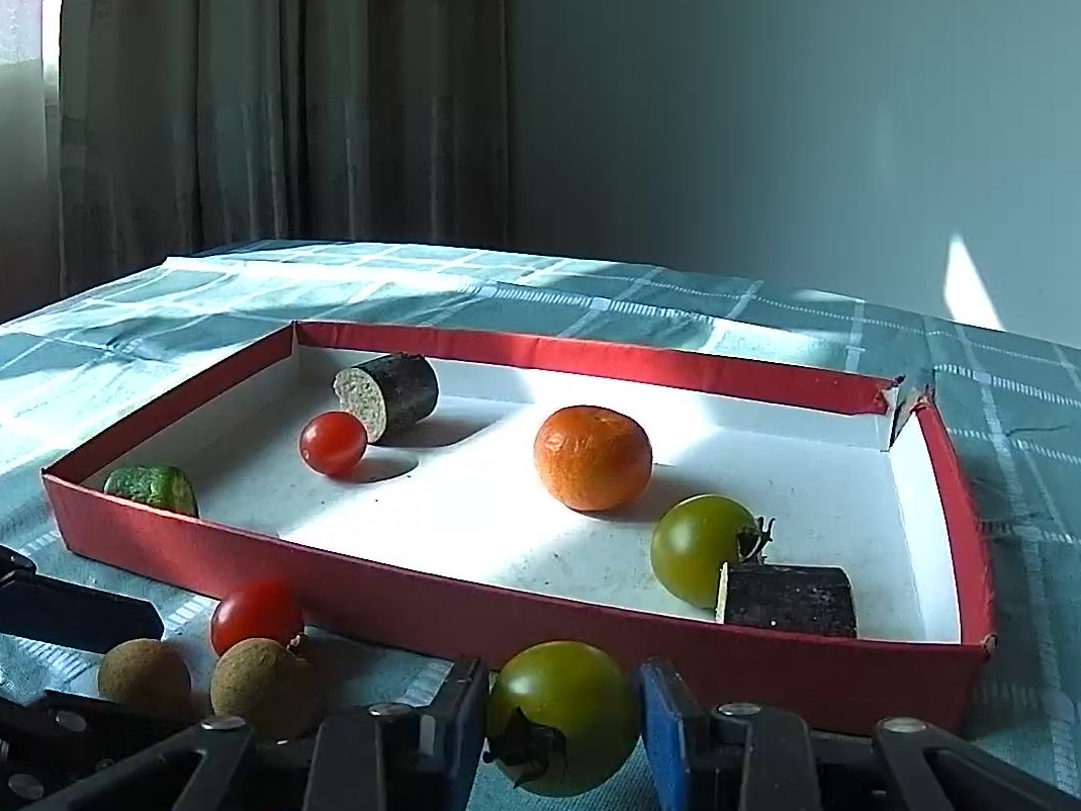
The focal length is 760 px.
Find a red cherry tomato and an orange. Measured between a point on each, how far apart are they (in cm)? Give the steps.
Red cherry tomato: at (331, 442), depth ≈ 29.0 cm
Orange: at (596, 460), depth ≈ 26.6 cm
Difference in the image plane ≈ 10.4 cm
Depth difference = 29.0 − 26.6 = 2.4 cm
Straight-line distance = √(difference in the image plane² + depth difference²) = √(10.4² + 2.4²) = 10.7 cm
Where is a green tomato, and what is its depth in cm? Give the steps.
Pixel: (561, 711)
Edge pixels: (563, 640), (563, 796)
Apparent span = 796 − 640 = 156 px
Physical span ≈ 2.8 cm
Depth = focal length × physical span ÷ apparent span = 760 × 2.8 ÷ 156 = 13.6 cm
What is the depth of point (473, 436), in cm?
33.2
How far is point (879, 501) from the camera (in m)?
0.292
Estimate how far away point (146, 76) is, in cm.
82.6
